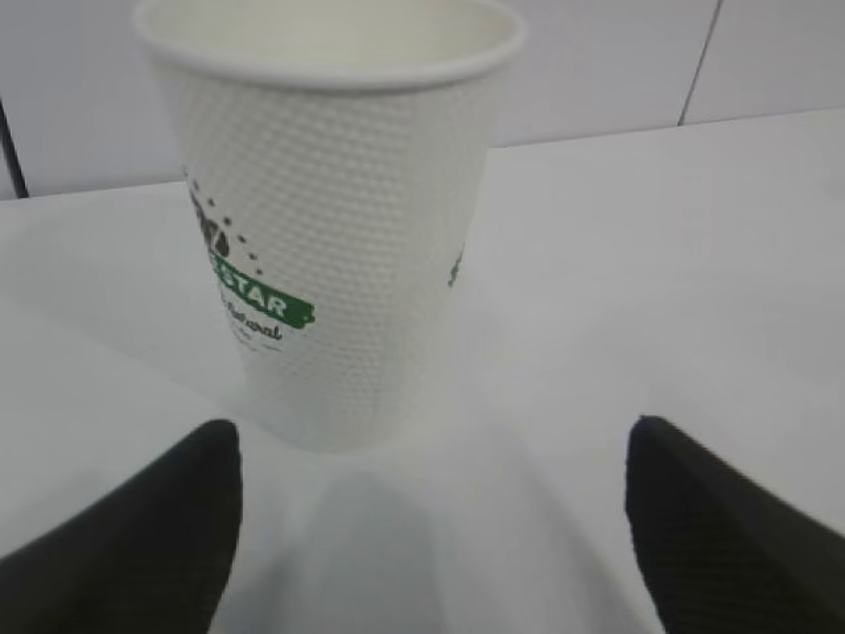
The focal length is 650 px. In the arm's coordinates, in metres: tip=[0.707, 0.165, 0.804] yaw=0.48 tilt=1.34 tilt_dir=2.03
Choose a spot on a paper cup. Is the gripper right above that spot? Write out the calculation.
Paper cup: at (330, 225)
Going straight down, the gripper lands at: (407, 628)
Gap right in the image ≈ -0.026 m
Gap up in the image ≈ 0.039 m
Image right, in the arm's axes = (cos(yaw), sin(yaw)) = (cos(0.48), sin(0.48)) = (0.887, 0.462)
Image up, in the arm's axes = (-sin(yaw), cos(yaw)) = (-0.462, 0.887)
Move = gap right · image right + gap up · image up = -0.026 · (0.887, 0.462) + 0.039 · (-0.462, 0.887) = (-0.041, 0.023) m
New position = tip + move = (0.707, 0.165) + (-0.041, 0.023) = (0.666, 0.188) m
Distance to move = √((-0.041)² + 0.023²) = 0.047 m
Lined up (within 0.02 m)? 0.047 ≥ 0.02, so no
